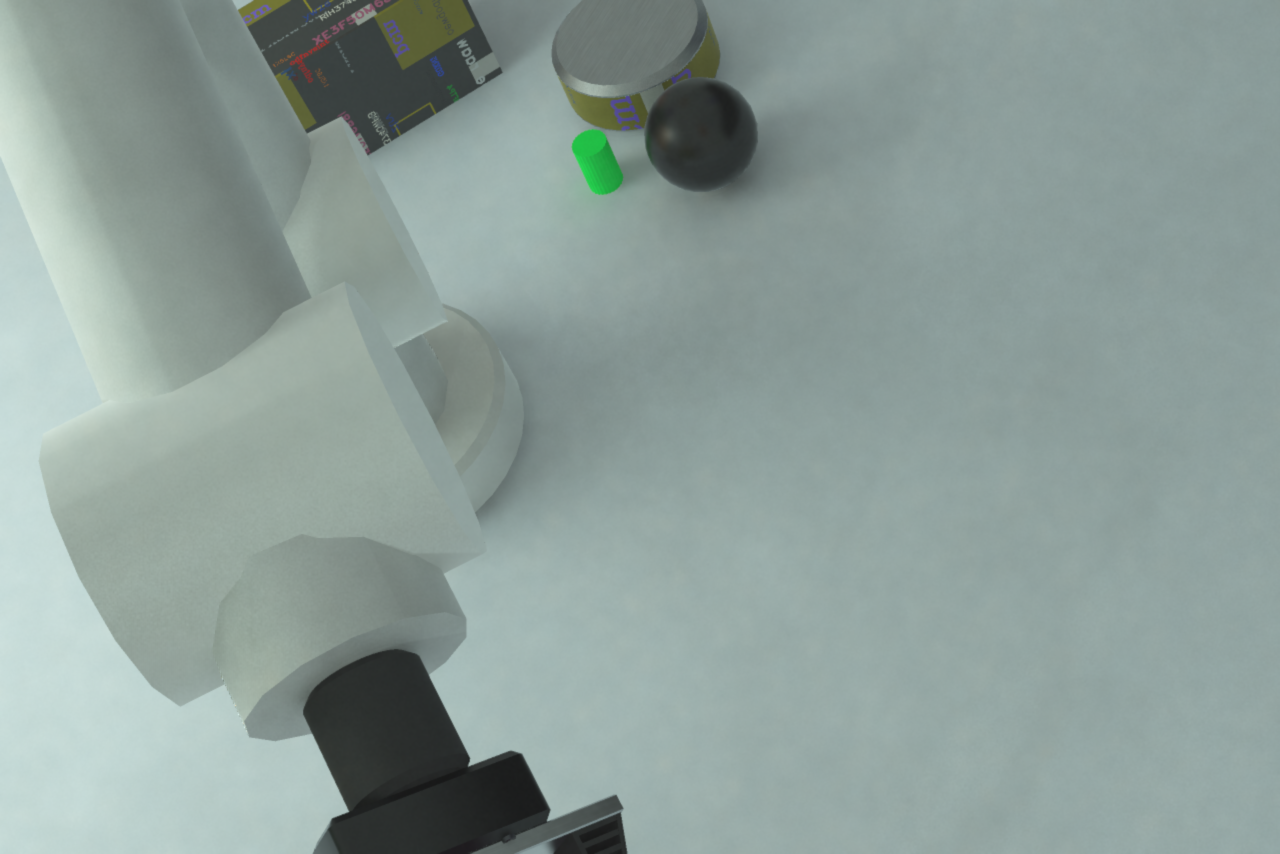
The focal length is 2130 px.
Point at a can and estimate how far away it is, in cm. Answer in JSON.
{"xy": [630, 56], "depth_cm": 109.7}
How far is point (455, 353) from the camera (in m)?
1.017
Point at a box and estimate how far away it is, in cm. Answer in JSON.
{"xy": [371, 60], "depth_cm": 112.2}
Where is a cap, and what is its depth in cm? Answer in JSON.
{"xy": [597, 162], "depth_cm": 107.7}
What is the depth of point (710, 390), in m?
1.005
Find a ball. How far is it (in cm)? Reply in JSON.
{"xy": [701, 134], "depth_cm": 103.3}
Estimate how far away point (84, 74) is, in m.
0.688
